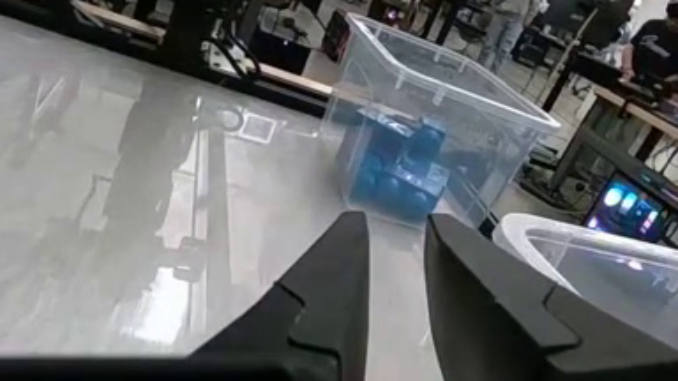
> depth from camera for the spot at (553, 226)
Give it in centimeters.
26.5 centimeters
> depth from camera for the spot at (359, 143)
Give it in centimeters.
56.7 centimeters
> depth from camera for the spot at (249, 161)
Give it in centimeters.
52.9 centimeters
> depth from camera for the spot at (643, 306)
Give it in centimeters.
30.5 centimeters
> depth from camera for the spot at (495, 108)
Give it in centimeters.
53.8 centimeters
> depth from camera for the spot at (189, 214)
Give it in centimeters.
41.4 centimeters
